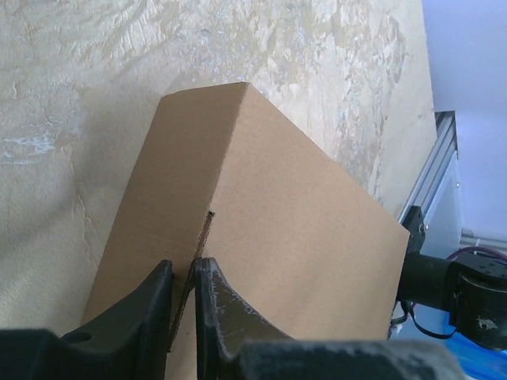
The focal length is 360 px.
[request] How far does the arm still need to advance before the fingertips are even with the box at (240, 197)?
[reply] 2.8 cm
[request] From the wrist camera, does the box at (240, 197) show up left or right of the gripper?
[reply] Right
